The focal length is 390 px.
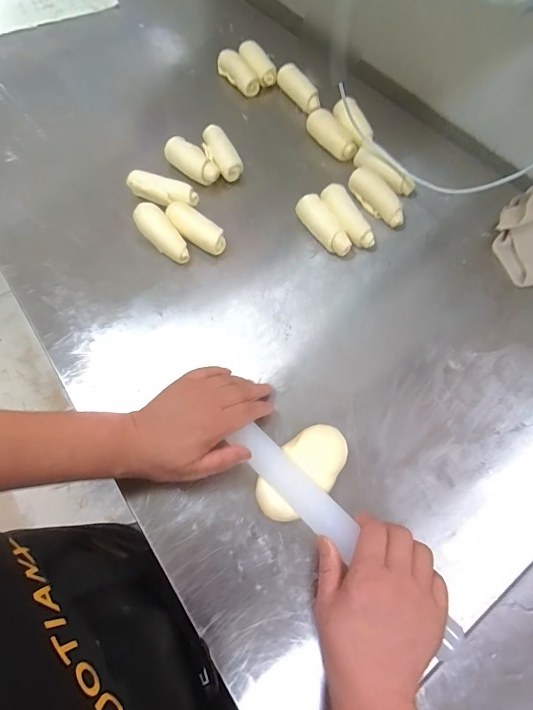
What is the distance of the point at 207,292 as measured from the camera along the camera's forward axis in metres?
0.488

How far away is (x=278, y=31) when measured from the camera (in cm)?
77.6

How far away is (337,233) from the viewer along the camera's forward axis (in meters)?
0.489

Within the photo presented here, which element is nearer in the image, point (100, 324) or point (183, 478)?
point (183, 478)

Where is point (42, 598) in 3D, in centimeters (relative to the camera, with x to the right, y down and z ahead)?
(-12.5, 13.6, 21.8)

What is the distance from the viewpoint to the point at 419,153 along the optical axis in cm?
69.5

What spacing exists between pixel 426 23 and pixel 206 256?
0.448m

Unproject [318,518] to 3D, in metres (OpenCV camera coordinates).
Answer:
(0.047, 0.147, 0.353)

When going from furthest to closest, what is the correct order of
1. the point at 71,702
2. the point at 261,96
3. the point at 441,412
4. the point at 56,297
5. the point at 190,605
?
the point at 261,96, the point at 56,297, the point at 441,412, the point at 190,605, the point at 71,702

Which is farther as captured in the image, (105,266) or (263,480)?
(105,266)

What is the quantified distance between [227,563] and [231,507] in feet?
0.157

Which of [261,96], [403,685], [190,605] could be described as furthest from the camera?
[261,96]

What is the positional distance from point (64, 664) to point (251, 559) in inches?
7.46

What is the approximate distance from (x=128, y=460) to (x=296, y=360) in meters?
0.208

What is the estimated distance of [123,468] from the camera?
0.333 metres

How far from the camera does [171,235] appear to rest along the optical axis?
1.615ft

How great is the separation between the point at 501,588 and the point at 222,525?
259mm

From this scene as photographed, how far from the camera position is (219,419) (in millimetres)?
355

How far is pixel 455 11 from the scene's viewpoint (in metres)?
0.515

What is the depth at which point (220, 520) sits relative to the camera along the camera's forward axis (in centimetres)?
37.5

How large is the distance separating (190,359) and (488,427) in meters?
0.333

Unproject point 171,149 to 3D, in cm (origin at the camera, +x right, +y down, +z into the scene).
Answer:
(-13.4, -29.0, 54.6)

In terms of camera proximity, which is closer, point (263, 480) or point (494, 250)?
point (263, 480)
